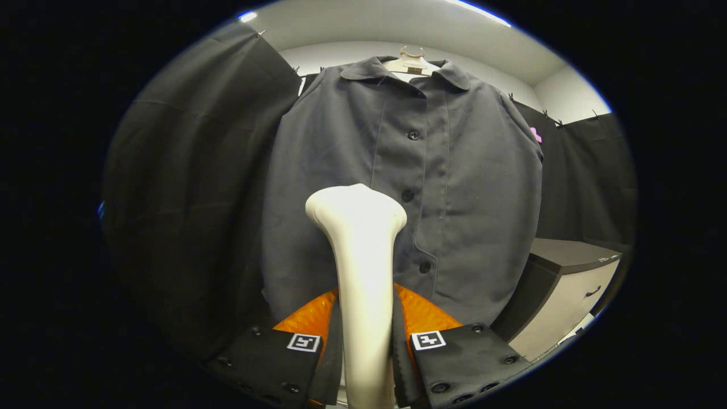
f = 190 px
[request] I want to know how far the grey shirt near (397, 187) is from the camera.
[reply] 24.0 centimetres
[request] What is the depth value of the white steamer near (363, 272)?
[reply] 11.6 centimetres
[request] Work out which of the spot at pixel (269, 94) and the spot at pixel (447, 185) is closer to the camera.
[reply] the spot at pixel (447, 185)
